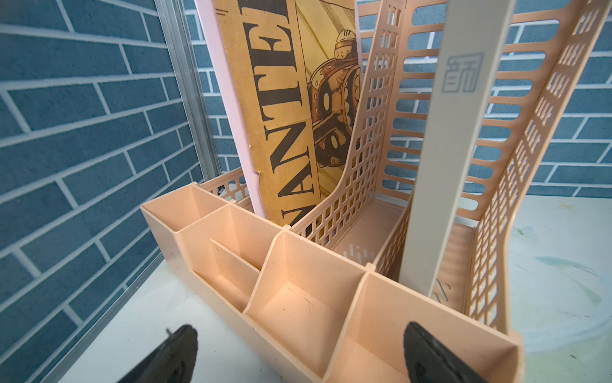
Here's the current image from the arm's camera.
Input: How much space is there between your fingertips and the peach perforated plastic file organiser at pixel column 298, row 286? No need to be exact.
Output: about 124 millimetres
